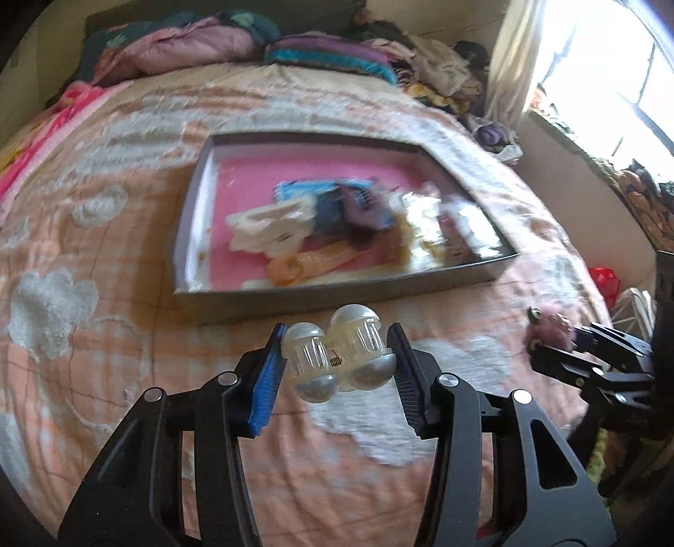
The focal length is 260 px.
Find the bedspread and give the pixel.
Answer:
(105, 337)

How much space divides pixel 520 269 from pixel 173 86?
826 mm

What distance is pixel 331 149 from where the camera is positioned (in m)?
0.314

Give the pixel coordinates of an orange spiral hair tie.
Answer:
(312, 265)

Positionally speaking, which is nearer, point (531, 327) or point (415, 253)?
point (531, 327)

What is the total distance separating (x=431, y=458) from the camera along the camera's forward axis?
131 millimetres

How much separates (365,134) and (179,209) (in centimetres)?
34.2

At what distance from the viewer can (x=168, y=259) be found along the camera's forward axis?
177 mm

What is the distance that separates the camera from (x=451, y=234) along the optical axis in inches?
8.81

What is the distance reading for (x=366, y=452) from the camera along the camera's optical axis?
0.128m

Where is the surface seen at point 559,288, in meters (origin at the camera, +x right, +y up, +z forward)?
(0.332, -0.030, 0.279)

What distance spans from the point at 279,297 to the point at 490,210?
0.350m

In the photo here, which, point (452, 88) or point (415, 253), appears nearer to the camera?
point (415, 253)

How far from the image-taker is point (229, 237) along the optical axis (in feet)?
0.671

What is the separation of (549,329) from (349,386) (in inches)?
5.12

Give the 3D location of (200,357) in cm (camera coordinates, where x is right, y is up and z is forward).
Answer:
(-8.5, -5.6, 14.0)

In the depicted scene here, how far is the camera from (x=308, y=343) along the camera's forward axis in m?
0.095

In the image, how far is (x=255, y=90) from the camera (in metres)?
0.470

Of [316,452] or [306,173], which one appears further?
[306,173]
